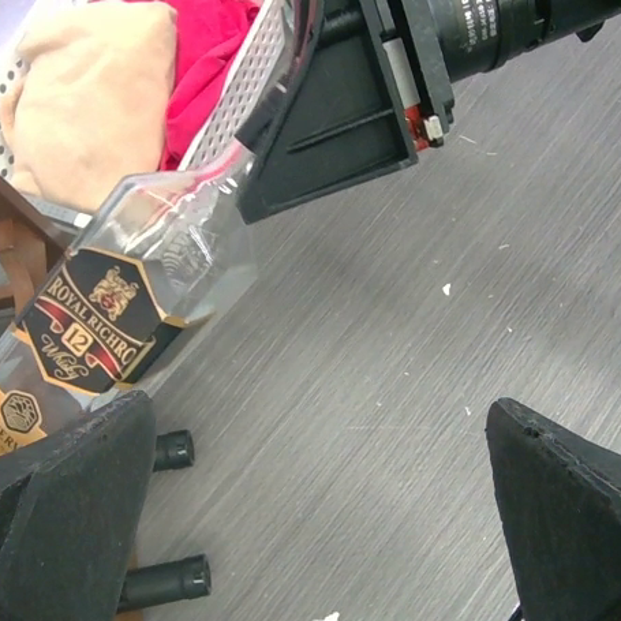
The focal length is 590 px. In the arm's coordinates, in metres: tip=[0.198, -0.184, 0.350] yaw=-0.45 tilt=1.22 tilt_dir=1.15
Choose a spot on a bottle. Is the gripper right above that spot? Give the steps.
Bottle: pixel (153, 272)
Spot straight below the gripper: (361, 498)
Error right in the picture ≈ -0.077 m
Error up in the picture ≈ 0.073 m
Picture right, in the arm's axes = (cos(yaw), sin(yaw)) = (cos(-0.45), sin(-0.45)) = (0.900, -0.435)
Picture up, in the arm's axes = (-sin(yaw), cos(yaw)) = (0.435, 0.900)
Move = error right × picture right + error up × picture up = -0.077 × (0.900, -0.435) + 0.073 × (0.435, 0.900) = (-0.038, 0.099) m
New position = tip + move = (0.198, -0.184) + (-0.038, 0.099) = (0.160, -0.085) m
Length of the move = √((-0.038)² + 0.099²) = 0.106 m
Lined up (within 0.02 m)? 0.106 ≥ 0.02, so no
